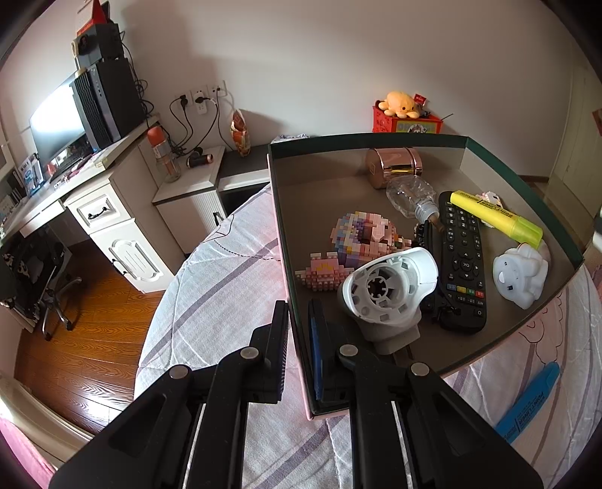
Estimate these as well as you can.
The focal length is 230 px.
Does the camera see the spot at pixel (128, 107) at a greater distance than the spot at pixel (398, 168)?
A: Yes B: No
A: Yes
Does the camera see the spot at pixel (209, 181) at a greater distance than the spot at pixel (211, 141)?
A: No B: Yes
A: No
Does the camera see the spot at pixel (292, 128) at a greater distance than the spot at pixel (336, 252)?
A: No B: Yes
B: Yes
